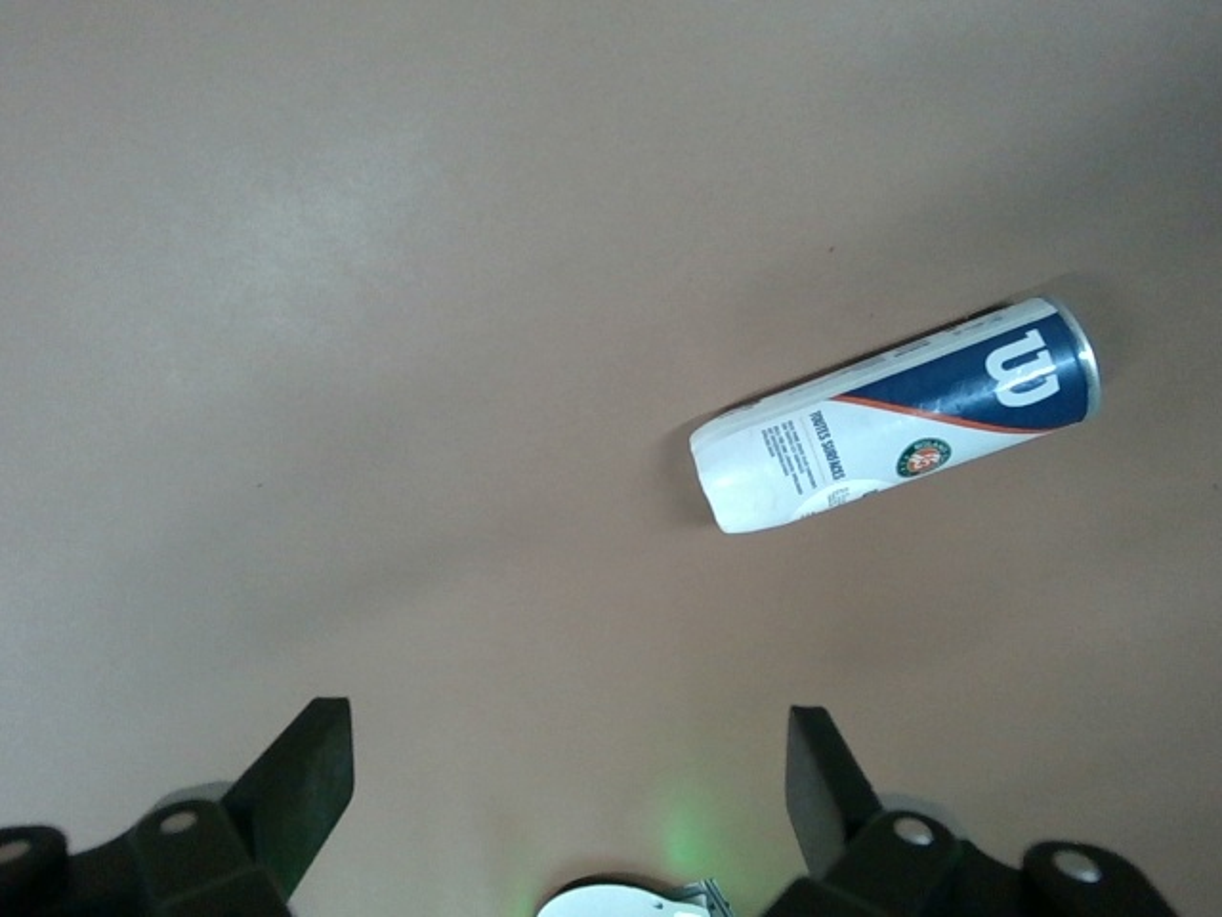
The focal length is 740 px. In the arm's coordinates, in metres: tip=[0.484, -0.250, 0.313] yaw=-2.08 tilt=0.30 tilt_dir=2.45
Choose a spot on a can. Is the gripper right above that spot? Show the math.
Can: pixel (1003, 377)
Spot straight below the gripper: (626, 375)
Gap right in the picture ≈ 0.198 m
Gap up in the picture ≈ 0.015 m
Picture right, in the arm's axes = (cos(yaw), sin(yaw)) = (cos(-2.08), sin(-2.08)) = (-0.487, -0.873)
Picture up, in the arm's axes = (-sin(yaw), cos(yaw)) = (0.873, -0.487)
Move = gap right × picture right + gap up × picture up = 0.198 × (-0.487, -0.873) + 0.015 × (0.873, -0.487) = (-0.083, -0.180) m
Goal = tip + move = (0.484, -0.250) + (-0.083, -0.180) = (0.401, -0.430) m
Distance to move = √((-0.083)² + (-0.180)²) = 0.198 m
Lined up (within 0.02 m)? 0.198 ≥ 0.02, so no
